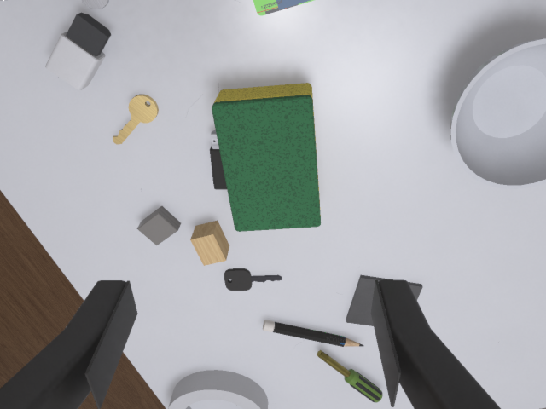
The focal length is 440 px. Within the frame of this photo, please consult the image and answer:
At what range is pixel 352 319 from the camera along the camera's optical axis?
0.421 m

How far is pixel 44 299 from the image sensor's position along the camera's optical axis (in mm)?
1578

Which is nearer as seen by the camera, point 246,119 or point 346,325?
point 246,119

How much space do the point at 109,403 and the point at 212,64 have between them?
1933mm

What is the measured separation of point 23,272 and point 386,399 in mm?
1401

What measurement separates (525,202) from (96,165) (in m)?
0.341

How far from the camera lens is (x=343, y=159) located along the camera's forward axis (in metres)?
0.338

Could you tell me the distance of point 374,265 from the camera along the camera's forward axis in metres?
0.390

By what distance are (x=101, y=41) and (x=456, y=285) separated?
1.139 feet

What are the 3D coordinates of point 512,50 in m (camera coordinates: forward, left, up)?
(0.253, -0.140, 0.090)

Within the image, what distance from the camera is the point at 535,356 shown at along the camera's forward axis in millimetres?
440

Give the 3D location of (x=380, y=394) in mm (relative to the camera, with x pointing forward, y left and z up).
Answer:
(468, -115, -203)

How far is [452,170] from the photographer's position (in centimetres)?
33.7

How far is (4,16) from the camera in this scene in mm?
299

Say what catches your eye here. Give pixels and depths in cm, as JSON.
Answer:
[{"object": "key", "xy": [137, 115], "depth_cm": 32.6}, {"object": "pencil", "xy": [308, 334], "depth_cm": 42.9}, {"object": "block", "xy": [210, 243], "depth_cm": 36.2}, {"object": "sponge", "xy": [269, 156], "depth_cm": 30.4}, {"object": "plug", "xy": [217, 164], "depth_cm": 33.4}]

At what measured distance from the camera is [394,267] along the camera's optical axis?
390 mm
